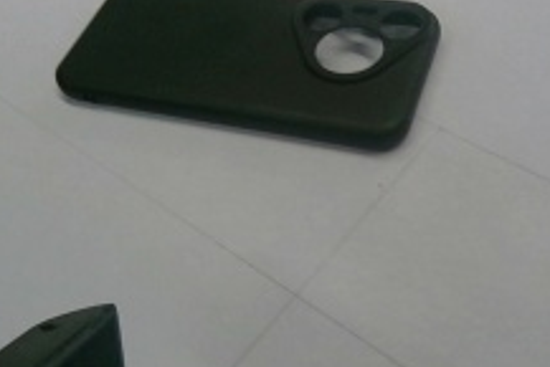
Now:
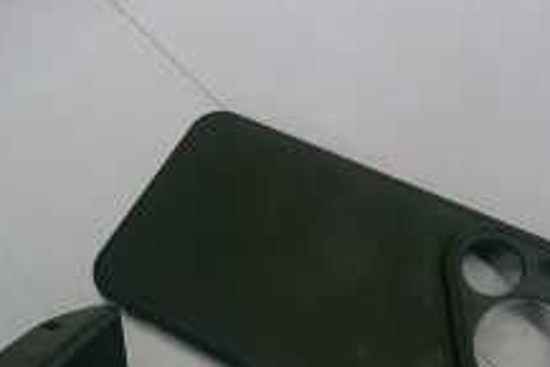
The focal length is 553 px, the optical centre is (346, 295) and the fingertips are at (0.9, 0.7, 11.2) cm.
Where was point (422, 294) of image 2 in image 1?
[278, 35]
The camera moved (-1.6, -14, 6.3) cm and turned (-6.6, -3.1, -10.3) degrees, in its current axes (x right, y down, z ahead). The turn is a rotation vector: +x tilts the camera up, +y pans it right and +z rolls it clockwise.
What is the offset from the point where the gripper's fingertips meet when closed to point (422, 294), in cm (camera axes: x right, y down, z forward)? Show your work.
Match in image 1: (278, 35)
Lens distortion: small
With the camera's turn undone = (278, 35) rotated by (6.6, 3.1, 10.3) degrees = (361, -52)
Shift in y = -52 - 294 = -346 px
Pixels from centre = -52 - 295 = -347 px
Depth = (focal length · move down - pixels from centre · move ahead) / shift = (553 · (-14) - (-347) · 6.3) / (-346) = (-7742 - (-2186.1)) / (-346) = -5555.9 / (-346) = 16.1 cm
Right of the camera = (x - centre x) · depth / focal length = (422 - 346) · 16.1 / 553 = 2.2 cm
Down from the camera = (y - centre y) · depth / focal length = (294 - 295) · 16.1 / 553 = 0.0 cm
From the fingertips = (right, down, depth) - fingertips = (2.2, 0.0, 16.1) - (0.9, 0.7, 11.2) = (1.3, -0.7, 4.9) cm
If I closed now, would that point be between the fingertips? no
